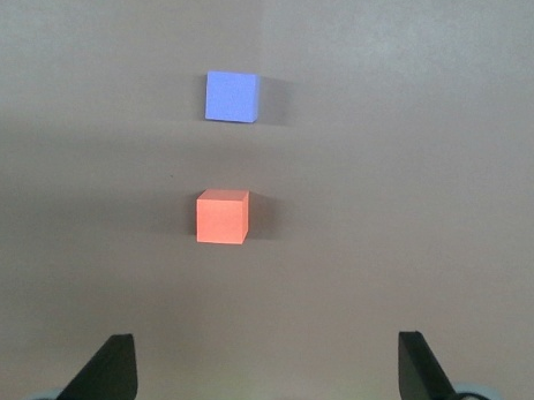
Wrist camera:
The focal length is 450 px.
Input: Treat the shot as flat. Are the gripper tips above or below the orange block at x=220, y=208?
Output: below
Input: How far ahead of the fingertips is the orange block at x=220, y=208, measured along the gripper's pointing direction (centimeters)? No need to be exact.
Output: 43 cm
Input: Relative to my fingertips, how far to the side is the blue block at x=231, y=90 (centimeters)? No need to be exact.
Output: left 7 cm
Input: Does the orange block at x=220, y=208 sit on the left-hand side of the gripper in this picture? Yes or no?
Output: yes
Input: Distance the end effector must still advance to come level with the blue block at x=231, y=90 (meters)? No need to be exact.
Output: 0.42 m
